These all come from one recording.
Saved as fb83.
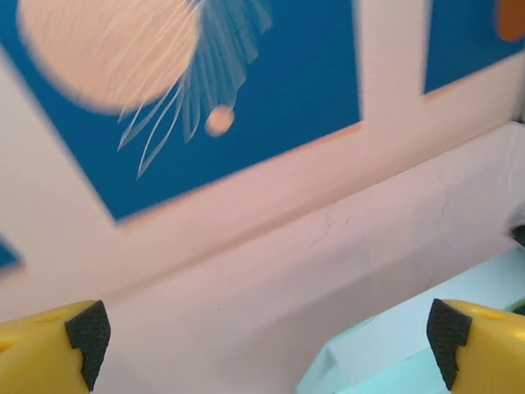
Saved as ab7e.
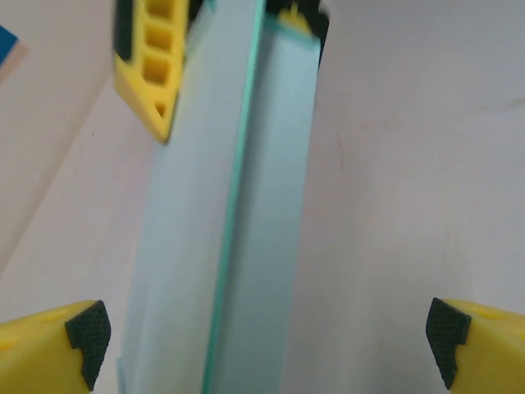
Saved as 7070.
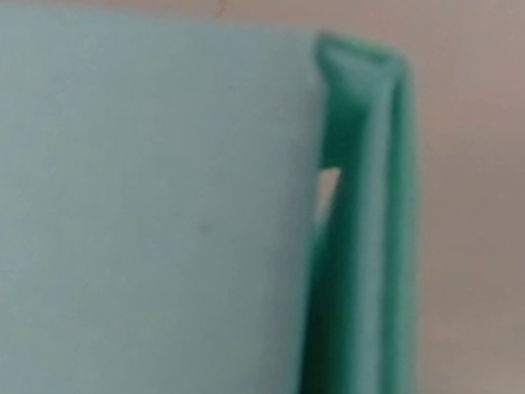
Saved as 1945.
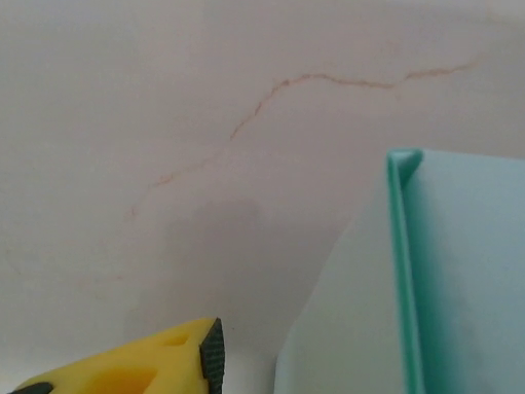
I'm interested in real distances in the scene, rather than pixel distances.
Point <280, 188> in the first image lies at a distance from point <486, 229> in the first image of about 31.2 cm.
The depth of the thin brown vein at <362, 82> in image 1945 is 13.5 cm.
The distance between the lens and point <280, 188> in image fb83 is 53.9 cm.
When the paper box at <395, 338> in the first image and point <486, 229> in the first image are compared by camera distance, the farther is point <486, 229> in the first image.
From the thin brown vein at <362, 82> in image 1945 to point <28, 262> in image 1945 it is 11.7 cm.
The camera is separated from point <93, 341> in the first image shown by 8.7 cm.
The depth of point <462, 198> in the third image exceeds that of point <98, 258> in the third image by 12.9 cm.
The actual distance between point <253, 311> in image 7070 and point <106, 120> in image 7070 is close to 1.8 cm.
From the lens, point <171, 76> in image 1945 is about 12.8 cm away.
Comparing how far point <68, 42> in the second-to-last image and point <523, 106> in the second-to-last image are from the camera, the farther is point <523, 106> in the second-to-last image.
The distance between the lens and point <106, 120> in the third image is 6.0 cm.
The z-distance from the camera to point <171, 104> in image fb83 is 40.8 cm.
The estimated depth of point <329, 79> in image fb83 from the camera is 47.6 cm.
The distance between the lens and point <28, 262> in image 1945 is 11.9 cm.
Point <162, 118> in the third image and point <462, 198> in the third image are 13.6 cm apart.
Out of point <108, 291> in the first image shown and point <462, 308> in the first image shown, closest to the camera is point <462, 308> in the first image shown.
